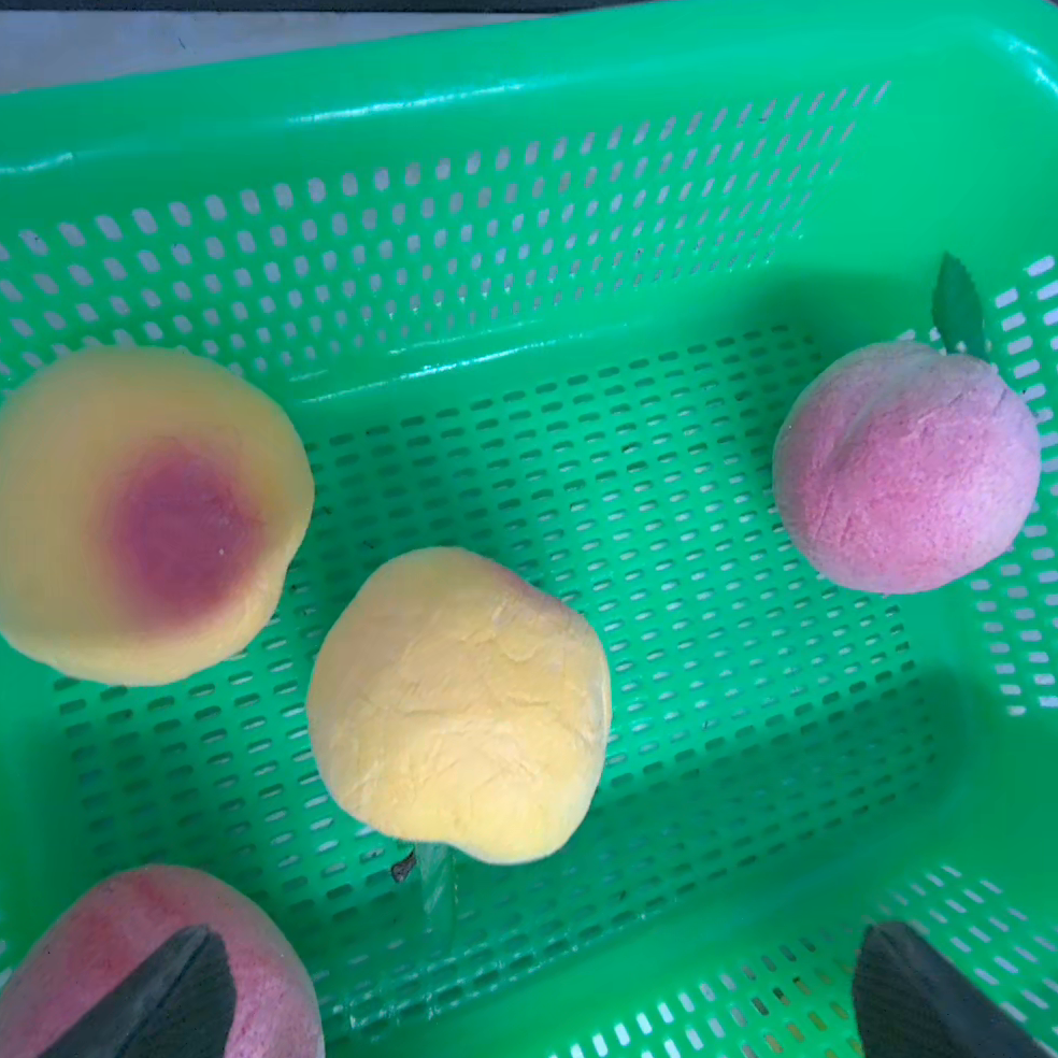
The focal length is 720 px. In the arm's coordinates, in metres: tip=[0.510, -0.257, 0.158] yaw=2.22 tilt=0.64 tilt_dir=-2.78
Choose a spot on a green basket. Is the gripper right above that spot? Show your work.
Green basket: at (499, 66)
Where the gripper would land: (472, 849)
Offset right in the picture ≈ 0.000 m
Offset up in the picture ≈ 0.148 m
Picture right, in the arm's axes = (cos(yaw), sin(yaw)) = (cos(2.22), sin(2.22)) = (-0.605, 0.797)
Picture up, in the arm's axes = (-sin(yaw), cos(yaw)) = (-0.797, -0.605)
Move = offset right * picture right + offset up * picture up = 0.000 * (-0.605, 0.797) + 0.148 * (-0.797, -0.605) = (-0.118, -0.090) m
New position = tip + move = (0.510, -0.257) + (-0.118, -0.090) = (0.392, -0.347) m
Length of the move = sqrt((-0.118)^2 + (-0.090)^2) = 0.148 m
Lined up (within 0.02 m)? 0.148 >= 0.02, so no
